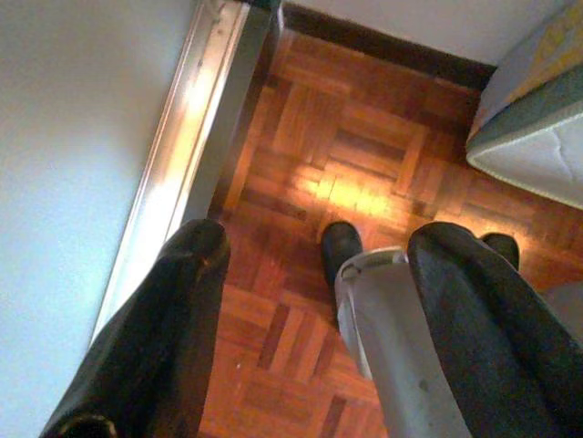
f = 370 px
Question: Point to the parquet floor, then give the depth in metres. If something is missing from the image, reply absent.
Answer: (364,137), 0.64 m

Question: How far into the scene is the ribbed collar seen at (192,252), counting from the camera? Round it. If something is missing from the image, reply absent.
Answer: absent

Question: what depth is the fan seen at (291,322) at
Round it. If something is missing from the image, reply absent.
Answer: absent

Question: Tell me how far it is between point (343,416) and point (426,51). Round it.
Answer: 0.63 m.

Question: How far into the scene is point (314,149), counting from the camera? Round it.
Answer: 0.64 m.

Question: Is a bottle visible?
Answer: Nope.

